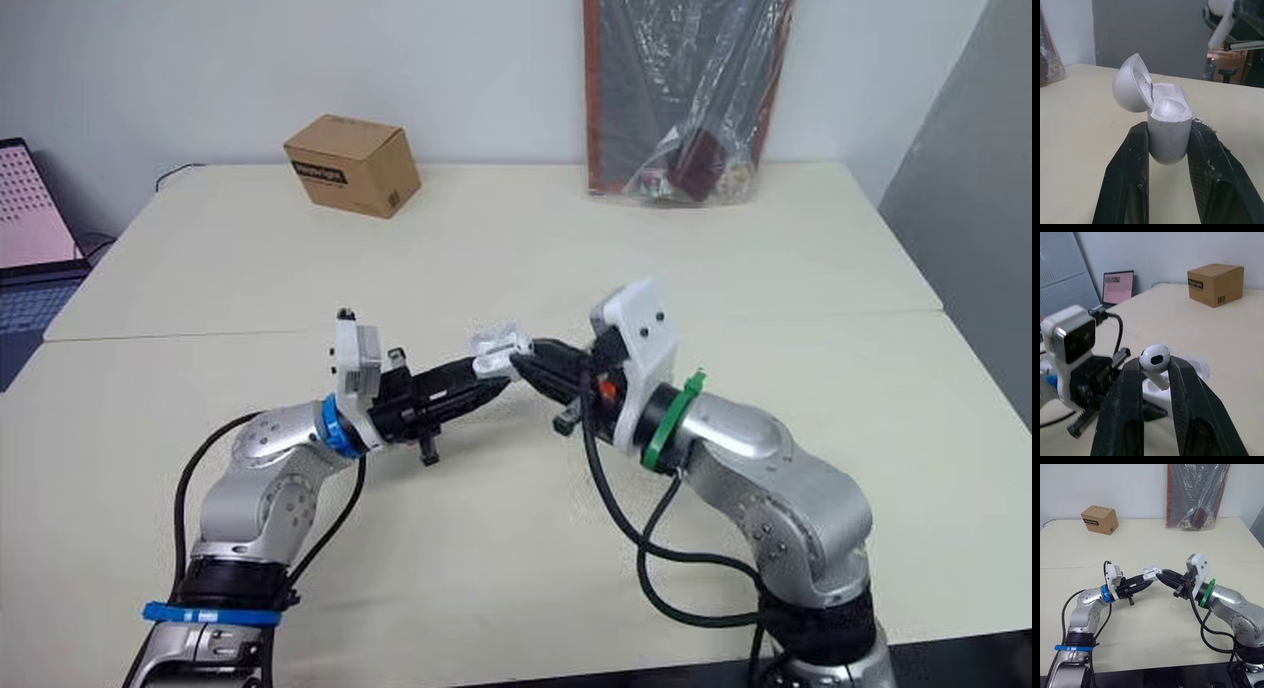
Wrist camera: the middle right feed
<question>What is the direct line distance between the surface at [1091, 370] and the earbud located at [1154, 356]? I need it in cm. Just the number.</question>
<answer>12.2</answer>
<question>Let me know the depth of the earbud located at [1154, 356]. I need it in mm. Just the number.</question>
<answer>94</answer>
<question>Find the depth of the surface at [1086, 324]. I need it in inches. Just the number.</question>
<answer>6.9</answer>
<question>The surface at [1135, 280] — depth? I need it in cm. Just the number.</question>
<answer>103.1</answer>
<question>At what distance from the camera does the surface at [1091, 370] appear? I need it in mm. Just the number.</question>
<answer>193</answer>
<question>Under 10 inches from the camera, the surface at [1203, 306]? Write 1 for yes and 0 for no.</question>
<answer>0</answer>
